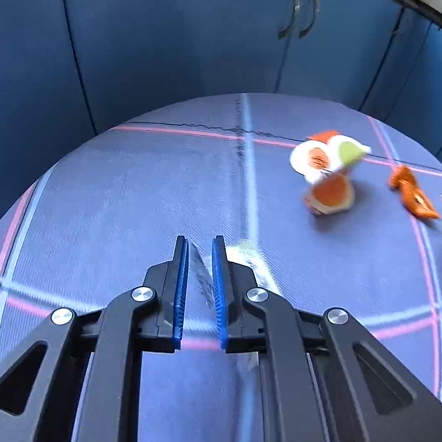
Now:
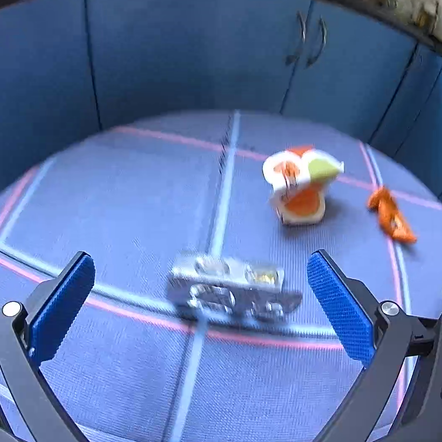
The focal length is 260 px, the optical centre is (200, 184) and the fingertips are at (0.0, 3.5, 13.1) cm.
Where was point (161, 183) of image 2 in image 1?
[179, 186]
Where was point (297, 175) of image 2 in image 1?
[329, 164]
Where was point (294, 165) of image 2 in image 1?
[323, 154]
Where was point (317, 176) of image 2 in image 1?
[347, 162]
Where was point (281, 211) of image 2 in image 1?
[312, 202]
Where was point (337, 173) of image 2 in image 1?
[363, 156]
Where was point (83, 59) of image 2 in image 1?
[67, 55]
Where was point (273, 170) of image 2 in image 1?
[304, 162]
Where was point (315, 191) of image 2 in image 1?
[341, 177]
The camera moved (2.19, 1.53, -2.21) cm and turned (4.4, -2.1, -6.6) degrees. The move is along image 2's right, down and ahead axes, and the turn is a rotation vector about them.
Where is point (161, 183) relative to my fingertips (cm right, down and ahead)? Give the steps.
In image 1: (179, 186)
Lens distortion: small
Without the rotation = (179, 186) rotated by (-4.4, 2.1, 6.6) degrees = (187, 204)
Shift in x = 187 - 161 = 26 px
Pixels from centre = 187 - 200 = -13 px
Depth = (focal length * move right - pixels from centre * move ahead) / shift = (260 * 2.19 - (-13) * (-2.21)) / 26 = (569.4 - 28.73) / 26 = 540.67 / 26 = 20.8 cm
Right of the camera = (x - centre x) * depth / focal length = (161 - 200) * 20.8 / 260 = -3.1 cm
Down from the camera = (y - centre y) * depth / focal length = (183 - 184) * 20.8 / 260 = -0.1 cm
From the fingertips = (right, down, depth) - fingertips = (-3.1, -0.1, 20.8) - (0.0, 3.5, 13.1) = (-3.1, -3.6, 7.7) cm
Is that point where the fingertips would close? no
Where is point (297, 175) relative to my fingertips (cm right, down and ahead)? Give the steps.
In image 1: (329, 164)
Lens distortion: too large to triangulate
Depth ~ 17.7 cm
Right of the camera ~ 7.0 cm
Down from the camera ~ -0.6 cm
From the fingertips = (right, down, depth) - fingertips = (7.0, -0.6, 17.7) - (0.0, 3.5, 13.1) = (7.0, -4.1, 4.6) cm
Is that point where the fingertips would close? no
